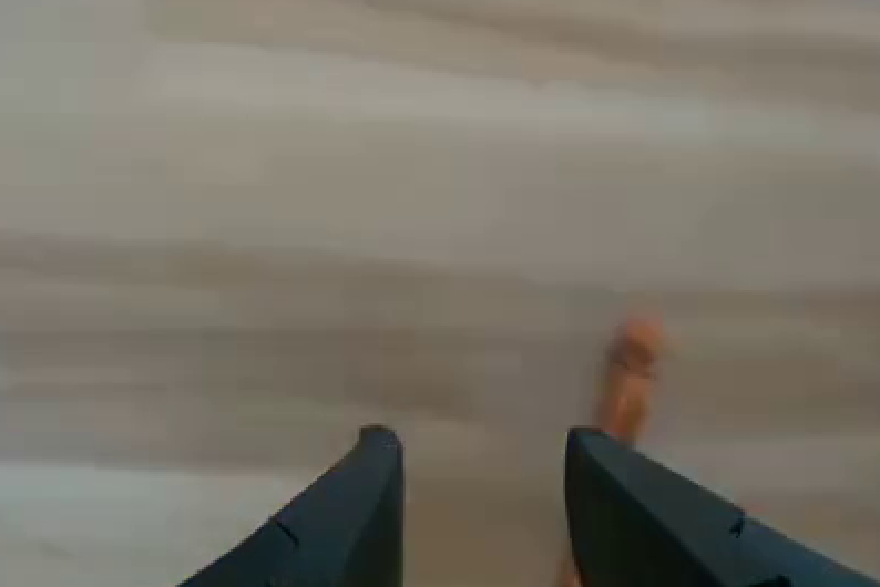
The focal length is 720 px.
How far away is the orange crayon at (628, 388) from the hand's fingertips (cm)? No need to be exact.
8
